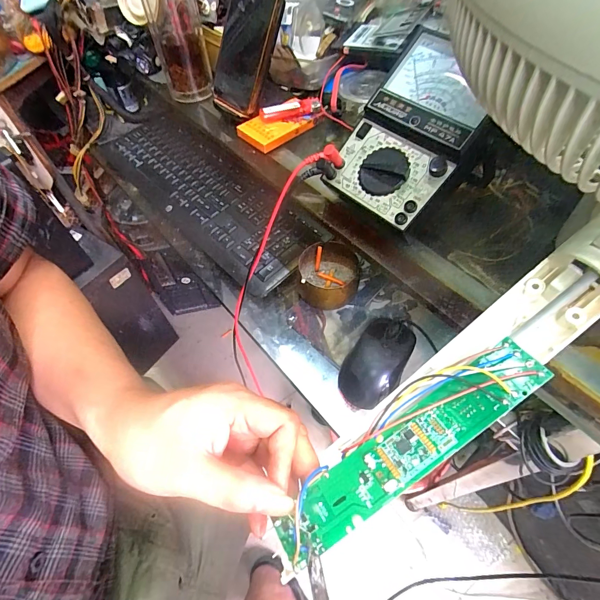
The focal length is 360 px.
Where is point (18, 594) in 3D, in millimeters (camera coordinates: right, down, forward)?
(-199, 208, 254)

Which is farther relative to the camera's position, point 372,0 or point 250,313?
point 372,0

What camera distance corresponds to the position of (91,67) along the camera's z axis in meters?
0.691

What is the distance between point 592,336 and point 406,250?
6.50 inches

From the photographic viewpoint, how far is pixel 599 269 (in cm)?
21.7

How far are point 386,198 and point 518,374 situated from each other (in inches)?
7.24

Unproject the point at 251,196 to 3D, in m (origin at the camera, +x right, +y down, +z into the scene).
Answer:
(-0.075, -0.160, 0.555)

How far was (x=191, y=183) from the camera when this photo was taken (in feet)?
1.914

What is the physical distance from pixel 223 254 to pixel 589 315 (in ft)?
1.328

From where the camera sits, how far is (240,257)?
49.1 centimetres

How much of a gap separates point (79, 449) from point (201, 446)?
0.189 meters

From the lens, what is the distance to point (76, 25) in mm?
592

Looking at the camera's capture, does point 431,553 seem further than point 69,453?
Yes

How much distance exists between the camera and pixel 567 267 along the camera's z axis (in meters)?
0.234

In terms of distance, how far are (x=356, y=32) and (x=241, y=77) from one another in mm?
790

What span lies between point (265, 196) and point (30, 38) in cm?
50.4

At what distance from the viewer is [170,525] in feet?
1.366

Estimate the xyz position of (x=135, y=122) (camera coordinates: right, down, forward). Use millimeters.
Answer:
(-322, -347, 702)

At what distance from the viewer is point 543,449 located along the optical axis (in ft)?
1.157

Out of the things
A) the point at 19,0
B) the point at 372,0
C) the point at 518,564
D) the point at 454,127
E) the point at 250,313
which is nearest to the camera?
the point at 454,127

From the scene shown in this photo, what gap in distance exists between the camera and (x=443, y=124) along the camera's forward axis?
307mm

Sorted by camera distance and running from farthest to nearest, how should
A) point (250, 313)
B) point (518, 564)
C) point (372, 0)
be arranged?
point (518, 564)
point (372, 0)
point (250, 313)

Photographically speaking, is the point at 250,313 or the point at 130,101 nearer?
the point at 250,313
